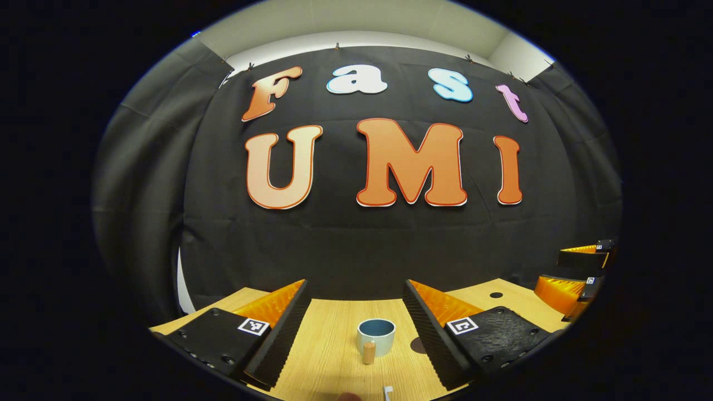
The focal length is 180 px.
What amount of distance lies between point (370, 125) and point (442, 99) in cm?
36.2

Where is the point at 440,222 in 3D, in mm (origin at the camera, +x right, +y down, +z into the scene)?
(301, 75, 582)

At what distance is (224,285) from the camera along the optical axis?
0.589m

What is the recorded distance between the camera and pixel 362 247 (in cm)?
58.9

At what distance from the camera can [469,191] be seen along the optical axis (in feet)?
1.845

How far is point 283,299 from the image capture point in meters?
0.100

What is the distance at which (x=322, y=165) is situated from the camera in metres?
0.564

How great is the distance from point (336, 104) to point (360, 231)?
1.699 ft

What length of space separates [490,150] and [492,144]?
0.032m

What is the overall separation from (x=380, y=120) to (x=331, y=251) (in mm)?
542

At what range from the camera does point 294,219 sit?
579 mm

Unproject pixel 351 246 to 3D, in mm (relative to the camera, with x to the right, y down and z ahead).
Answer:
(-16, 164, 589)

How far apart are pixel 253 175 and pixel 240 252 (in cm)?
35.0

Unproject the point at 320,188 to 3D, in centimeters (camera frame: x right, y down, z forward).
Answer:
(-11.5, -5.7, 57.0)

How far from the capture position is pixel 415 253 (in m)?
0.593

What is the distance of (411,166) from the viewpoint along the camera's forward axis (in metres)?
0.555

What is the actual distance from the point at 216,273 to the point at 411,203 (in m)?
0.921

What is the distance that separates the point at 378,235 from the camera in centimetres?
58.6
